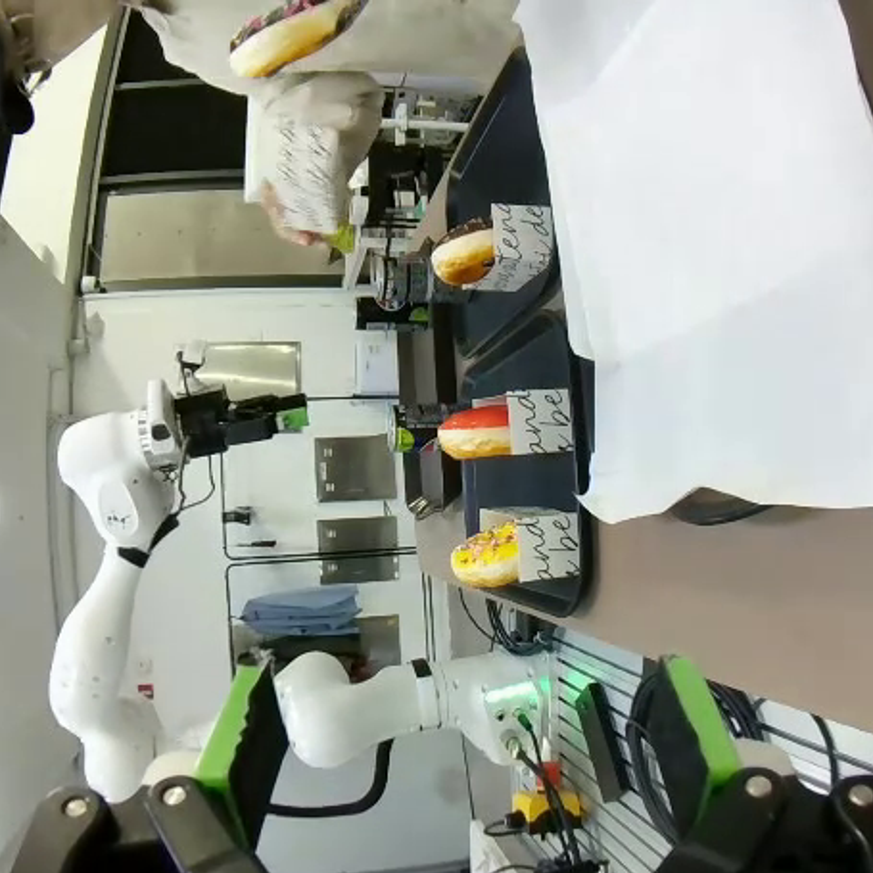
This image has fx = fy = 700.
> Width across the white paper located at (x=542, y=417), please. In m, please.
0.052 meters
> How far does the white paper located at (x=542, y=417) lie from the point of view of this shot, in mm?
563 millimeters
